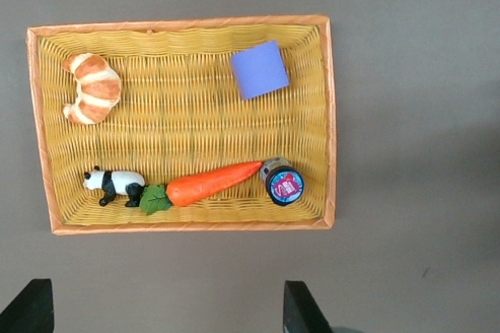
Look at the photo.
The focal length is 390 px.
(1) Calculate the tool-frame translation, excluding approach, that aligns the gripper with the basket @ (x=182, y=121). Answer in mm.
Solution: 6 left and 76 up
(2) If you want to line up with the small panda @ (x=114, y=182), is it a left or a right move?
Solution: left
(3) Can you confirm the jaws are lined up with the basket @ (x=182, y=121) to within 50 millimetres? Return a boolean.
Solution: False
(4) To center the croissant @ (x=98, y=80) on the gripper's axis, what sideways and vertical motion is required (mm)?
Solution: 117 left and 131 up
